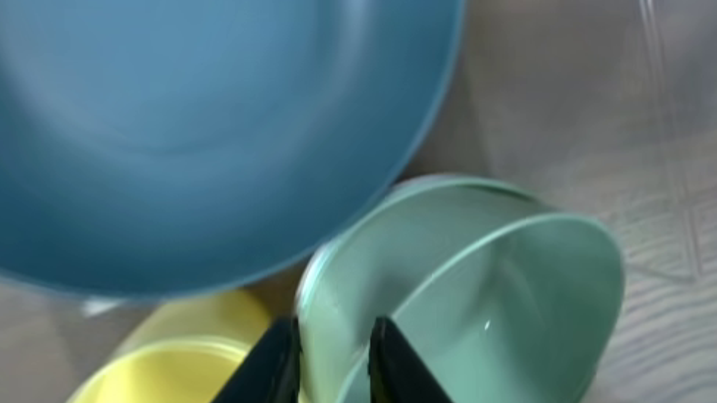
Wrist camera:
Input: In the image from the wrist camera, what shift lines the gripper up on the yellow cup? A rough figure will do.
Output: Left: 71 mm, down: 73 mm.
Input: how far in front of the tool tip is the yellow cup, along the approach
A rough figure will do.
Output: 41 mm.
